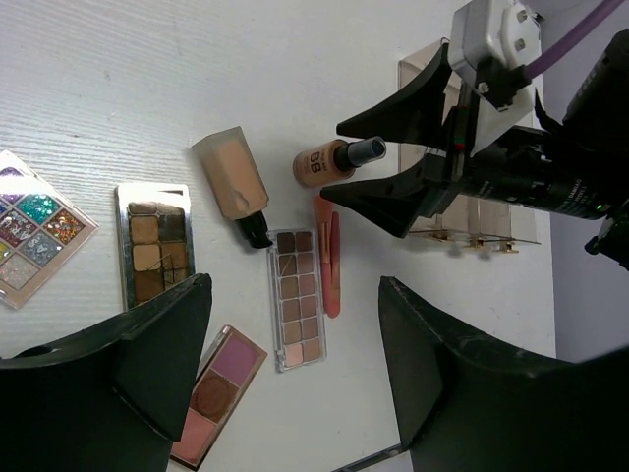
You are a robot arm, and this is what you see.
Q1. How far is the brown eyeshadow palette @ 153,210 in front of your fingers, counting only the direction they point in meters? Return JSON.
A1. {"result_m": 0.119}

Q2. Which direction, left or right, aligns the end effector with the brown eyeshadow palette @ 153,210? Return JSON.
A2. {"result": "left"}

